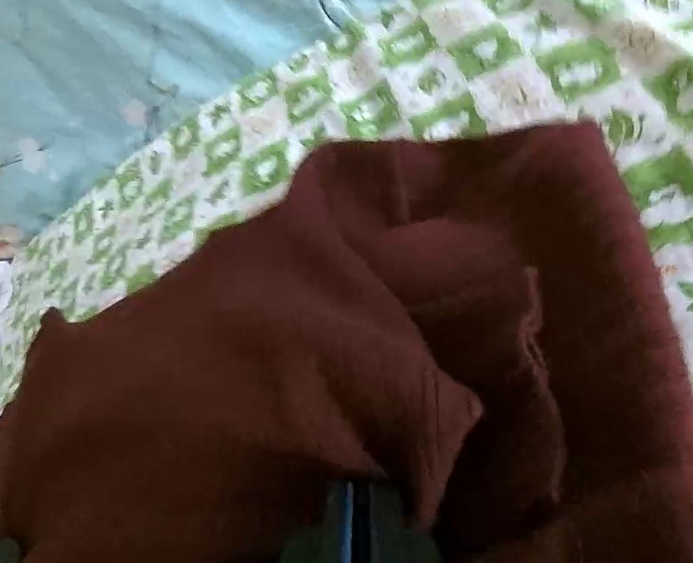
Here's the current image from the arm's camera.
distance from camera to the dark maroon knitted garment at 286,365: 144 mm
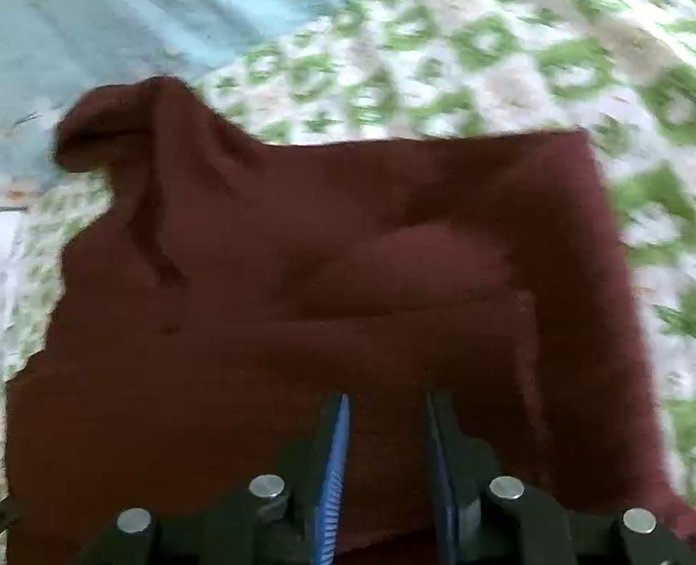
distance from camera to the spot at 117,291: 283 mm
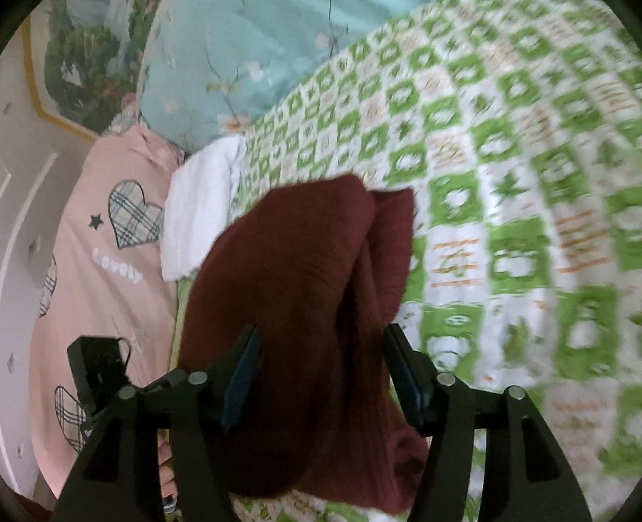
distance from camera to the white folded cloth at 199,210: 493 mm
